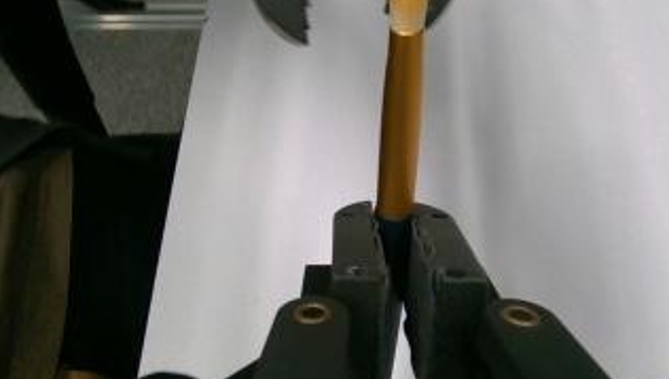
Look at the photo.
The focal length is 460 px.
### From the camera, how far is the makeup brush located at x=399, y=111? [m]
0.084

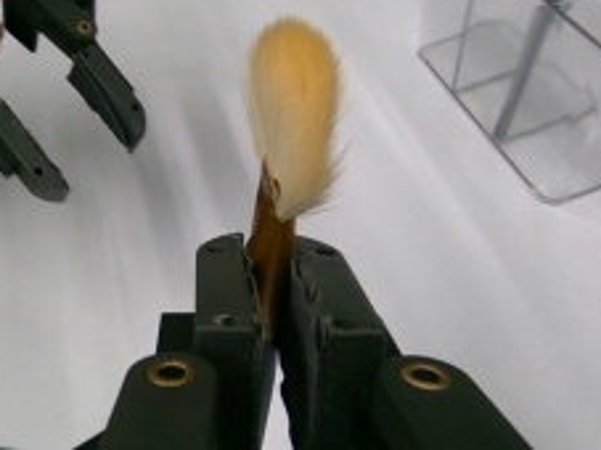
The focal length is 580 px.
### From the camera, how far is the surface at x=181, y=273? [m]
0.281

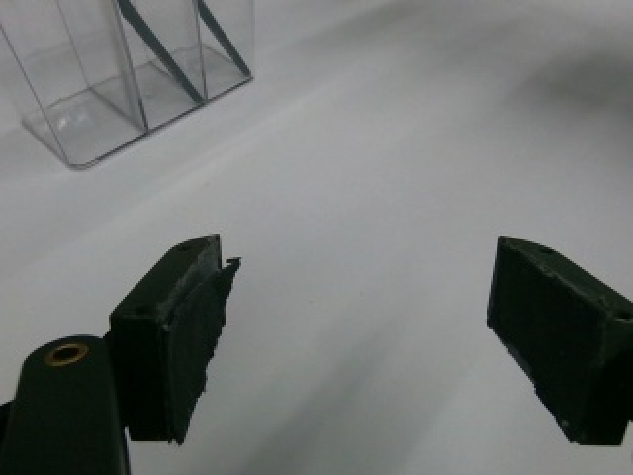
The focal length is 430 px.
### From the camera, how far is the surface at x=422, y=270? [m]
0.203

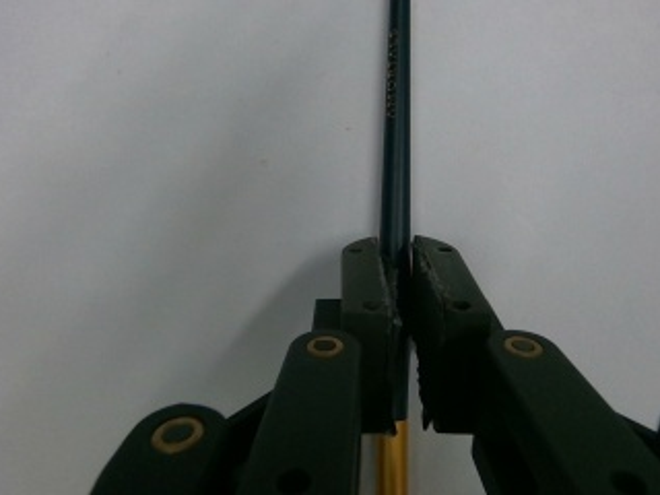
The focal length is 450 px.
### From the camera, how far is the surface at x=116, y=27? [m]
0.118

